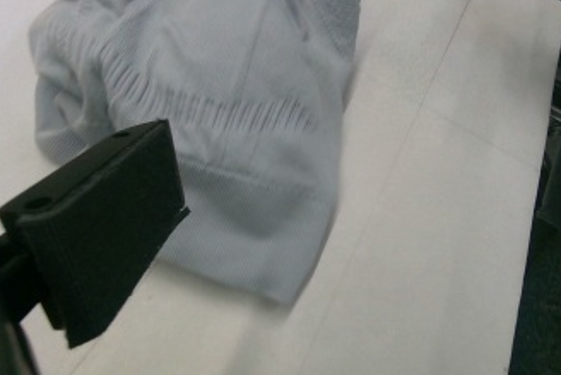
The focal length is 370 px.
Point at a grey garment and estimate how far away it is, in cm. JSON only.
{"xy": [206, 45], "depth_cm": 18.1}
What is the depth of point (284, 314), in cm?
19.4
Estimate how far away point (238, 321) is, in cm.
18.7
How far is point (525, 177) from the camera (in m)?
0.283
